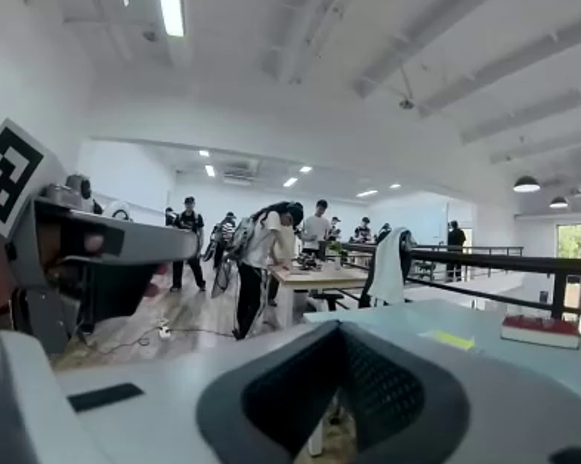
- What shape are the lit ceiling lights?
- Long, thin rectangles
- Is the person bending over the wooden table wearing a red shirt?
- No, the person's shirt is white.
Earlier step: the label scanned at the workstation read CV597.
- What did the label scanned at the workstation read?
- CV597
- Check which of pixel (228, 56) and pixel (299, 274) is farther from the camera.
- pixel (228, 56)
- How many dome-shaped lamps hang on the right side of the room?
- Two dome-shaped lamps hang there.
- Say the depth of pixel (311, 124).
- 323 cm
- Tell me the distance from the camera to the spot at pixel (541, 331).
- 39 cm
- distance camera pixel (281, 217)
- 210 cm
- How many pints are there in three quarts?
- There are six pints in three quarts.
